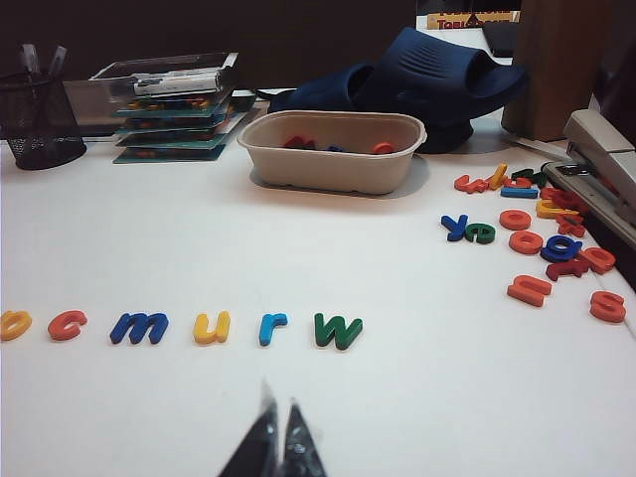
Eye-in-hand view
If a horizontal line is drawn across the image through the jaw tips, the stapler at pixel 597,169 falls above it.
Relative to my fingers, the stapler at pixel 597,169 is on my right.
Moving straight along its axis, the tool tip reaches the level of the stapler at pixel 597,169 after 30.6 cm.
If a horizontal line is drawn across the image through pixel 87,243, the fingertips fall below it.
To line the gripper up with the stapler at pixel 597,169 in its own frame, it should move 23.8 cm right and 7.2 cm down.
